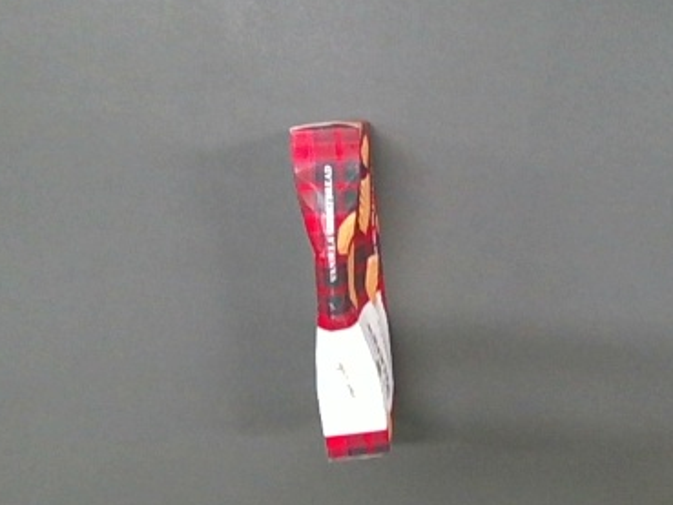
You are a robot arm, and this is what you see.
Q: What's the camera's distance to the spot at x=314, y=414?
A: 56.0cm
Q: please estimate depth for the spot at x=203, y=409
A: 56.5cm
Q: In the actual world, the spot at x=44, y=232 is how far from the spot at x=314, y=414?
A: 24.9cm
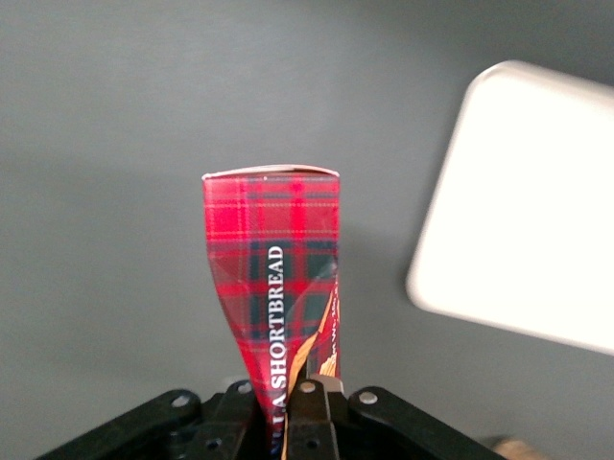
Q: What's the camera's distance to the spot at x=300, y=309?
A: 11.0cm
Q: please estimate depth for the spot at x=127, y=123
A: 38.2cm
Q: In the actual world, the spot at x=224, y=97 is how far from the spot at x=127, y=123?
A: 10.4cm
